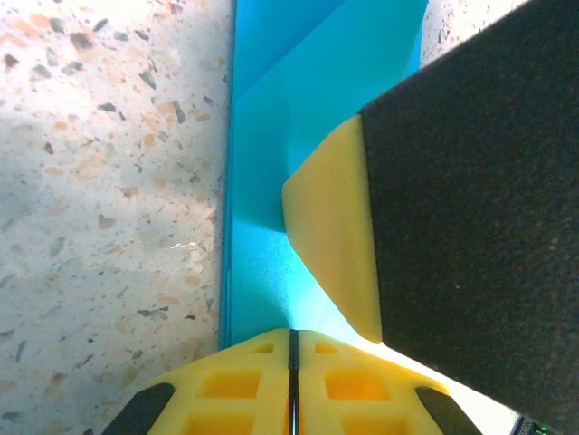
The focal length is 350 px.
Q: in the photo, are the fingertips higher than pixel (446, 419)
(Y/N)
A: Y
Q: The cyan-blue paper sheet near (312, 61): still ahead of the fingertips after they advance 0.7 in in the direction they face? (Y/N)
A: Y
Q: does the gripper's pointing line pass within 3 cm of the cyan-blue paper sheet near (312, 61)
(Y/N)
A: N
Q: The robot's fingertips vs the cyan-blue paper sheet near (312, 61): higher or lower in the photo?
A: lower
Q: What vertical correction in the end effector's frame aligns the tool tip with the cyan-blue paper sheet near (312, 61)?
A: 2.6 in up
